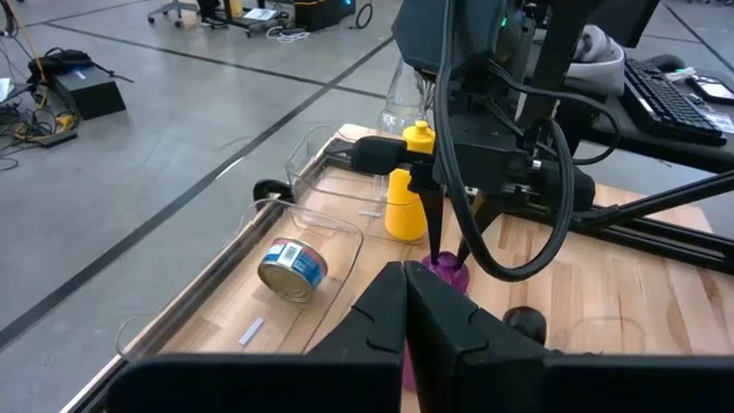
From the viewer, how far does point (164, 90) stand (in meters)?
3.022

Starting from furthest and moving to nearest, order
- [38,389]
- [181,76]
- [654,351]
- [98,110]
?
1. [181,76]
2. [98,110]
3. [38,389]
4. [654,351]

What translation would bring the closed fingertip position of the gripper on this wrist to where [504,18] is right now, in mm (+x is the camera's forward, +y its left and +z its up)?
(98, -65, 127)

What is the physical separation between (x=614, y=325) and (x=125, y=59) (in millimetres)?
4297

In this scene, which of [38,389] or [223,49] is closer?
[38,389]

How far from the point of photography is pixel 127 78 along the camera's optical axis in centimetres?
316.1

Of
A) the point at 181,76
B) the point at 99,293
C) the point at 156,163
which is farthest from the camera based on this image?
the point at 181,76

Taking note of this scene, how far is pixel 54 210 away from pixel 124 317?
90.0 cm

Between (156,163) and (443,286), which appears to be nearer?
(443,286)

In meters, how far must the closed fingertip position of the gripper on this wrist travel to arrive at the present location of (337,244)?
0.495

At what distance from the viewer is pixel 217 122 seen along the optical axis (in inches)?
104.83

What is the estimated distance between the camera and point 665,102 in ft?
2.809

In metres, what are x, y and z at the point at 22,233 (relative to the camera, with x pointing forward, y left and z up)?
(1.752, 1.658, -0.112)

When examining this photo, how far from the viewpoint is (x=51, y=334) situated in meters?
1.364

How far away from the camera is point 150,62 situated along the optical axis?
3.444 meters

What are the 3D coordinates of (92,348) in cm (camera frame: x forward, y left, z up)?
(133.1, 100.7, -50.1)

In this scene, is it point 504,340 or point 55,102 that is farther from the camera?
point 55,102

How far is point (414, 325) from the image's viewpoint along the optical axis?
8.7 cm

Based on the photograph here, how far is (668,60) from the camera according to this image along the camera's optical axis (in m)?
1.118

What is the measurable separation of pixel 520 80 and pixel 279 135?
2.419 metres

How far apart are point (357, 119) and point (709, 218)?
7.531 feet

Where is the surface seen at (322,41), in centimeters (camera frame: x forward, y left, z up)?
(409.6, 52.4, 185.9)

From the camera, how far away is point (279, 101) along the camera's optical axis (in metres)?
2.947

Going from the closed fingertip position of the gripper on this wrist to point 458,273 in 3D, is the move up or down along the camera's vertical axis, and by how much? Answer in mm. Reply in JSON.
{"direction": "down", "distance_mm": 38}

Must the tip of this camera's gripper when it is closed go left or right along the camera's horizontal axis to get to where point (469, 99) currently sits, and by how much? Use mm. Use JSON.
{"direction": "right", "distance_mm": 62}

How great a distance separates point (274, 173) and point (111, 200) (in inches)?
33.99

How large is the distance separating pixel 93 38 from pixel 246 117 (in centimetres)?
258.6
